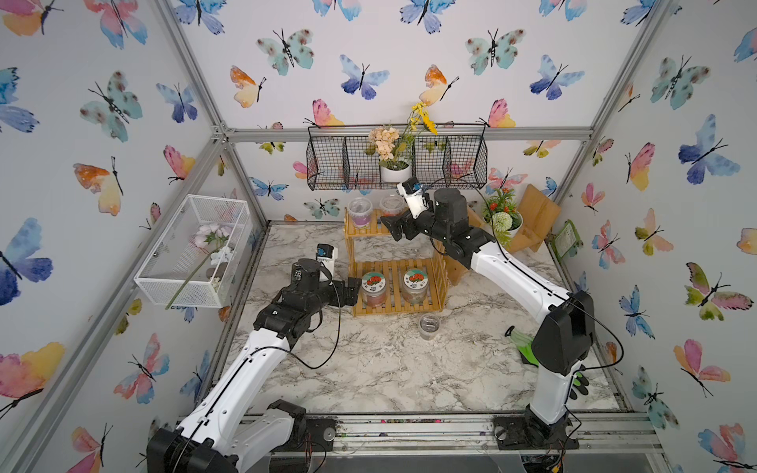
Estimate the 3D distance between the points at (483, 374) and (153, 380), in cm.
84.5
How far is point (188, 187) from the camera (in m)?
0.772
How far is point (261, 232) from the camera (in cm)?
126.6
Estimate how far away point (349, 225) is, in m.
0.840
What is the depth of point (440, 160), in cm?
101.1
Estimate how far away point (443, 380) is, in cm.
84.5
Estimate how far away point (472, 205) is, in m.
1.182
